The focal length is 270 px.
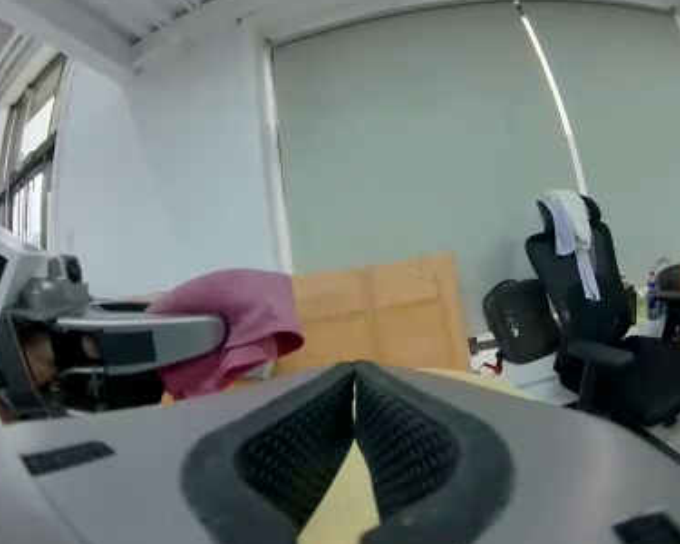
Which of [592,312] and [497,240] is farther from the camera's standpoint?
[497,240]

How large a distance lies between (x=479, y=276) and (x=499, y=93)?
1087 mm

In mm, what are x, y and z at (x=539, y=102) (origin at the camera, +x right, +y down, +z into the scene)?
(1184, -964, 1173)

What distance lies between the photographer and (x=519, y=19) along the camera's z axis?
109.5 centimetres

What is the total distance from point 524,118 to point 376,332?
4.772 ft

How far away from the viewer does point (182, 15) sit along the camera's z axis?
51.11 inches

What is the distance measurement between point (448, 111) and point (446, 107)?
25 mm

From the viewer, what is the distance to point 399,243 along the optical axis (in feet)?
4.76

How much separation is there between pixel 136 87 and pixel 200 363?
2.52 m

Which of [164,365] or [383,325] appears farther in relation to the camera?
[383,325]

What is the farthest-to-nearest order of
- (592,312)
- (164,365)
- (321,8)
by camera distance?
1. (321,8)
2. (592,312)
3. (164,365)

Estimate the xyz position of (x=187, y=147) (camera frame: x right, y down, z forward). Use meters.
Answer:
(-0.974, -0.750, 1.480)

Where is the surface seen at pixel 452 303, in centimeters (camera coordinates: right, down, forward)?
(50.1, 15.1, 117.3)

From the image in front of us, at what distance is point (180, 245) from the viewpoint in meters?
1.54

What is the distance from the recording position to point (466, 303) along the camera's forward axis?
1.42 m

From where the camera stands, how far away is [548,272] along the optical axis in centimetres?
96.9

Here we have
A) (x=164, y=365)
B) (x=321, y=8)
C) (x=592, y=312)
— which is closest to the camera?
(x=164, y=365)

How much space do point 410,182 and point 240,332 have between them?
1.41m

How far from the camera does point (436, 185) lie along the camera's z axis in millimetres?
1378

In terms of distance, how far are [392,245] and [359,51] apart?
1.24 metres

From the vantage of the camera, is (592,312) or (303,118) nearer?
(592,312)

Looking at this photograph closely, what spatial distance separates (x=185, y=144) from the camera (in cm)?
148.2

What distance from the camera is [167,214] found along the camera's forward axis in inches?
61.04
